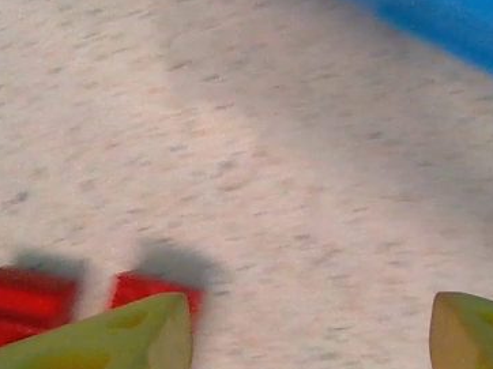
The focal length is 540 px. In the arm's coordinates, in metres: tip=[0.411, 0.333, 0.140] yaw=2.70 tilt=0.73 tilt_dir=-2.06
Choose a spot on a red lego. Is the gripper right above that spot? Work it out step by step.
Red lego: at (18, 304)
Going straight down, the gripper lands at: (297, 292)
Gap right in the picture ≈ -0.101 m
Gap up in the picture ≈ -0.004 m
Picture right, in the arm's axes = (cos(yaw), sin(yaw)) = (cos(2.70), sin(2.70)) = (-0.904, 0.427)
Picture up, in the arm's axes = (-sin(yaw), cos(yaw)) = (-0.427, -0.904)
Move = gap right * picture right + gap up * picture up = -0.101 * (-0.904, 0.427) + (-0.004) * (-0.427, -0.904) = (0.093, -0.040) m
New position = tip + move = (0.411, 0.333) + (0.093, -0.040) = (0.504, 0.293) m
Distance to move = sqrt(0.093^2 + (-0.040)^2) = 0.101 m
Lined up (within 0.02 m)? 0.101 >= 0.02, so no
